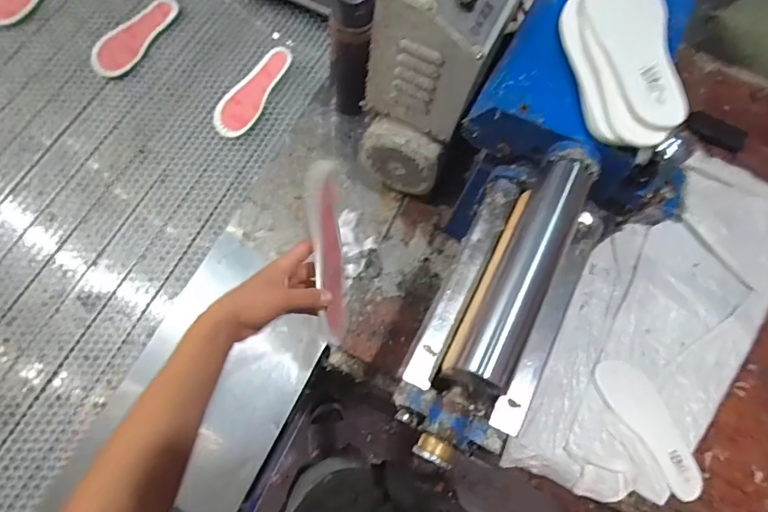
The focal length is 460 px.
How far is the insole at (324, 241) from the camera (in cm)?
52.2
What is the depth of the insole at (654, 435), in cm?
69.9
